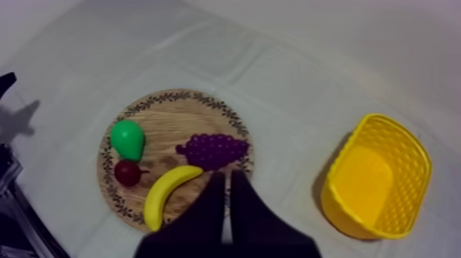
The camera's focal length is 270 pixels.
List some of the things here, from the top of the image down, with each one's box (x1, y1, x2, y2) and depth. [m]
- round wooden plate: [97, 89, 254, 232], 0.534 m
- yellow plastic basket: [321, 114, 432, 239], 0.488 m
- green toy pear: [110, 120, 145, 162], 0.454 m
- purple toy grapes: [176, 134, 249, 171], 0.455 m
- red toy cherry: [114, 160, 147, 187], 0.434 m
- yellow toy banana: [143, 165, 203, 231], 0.417 m

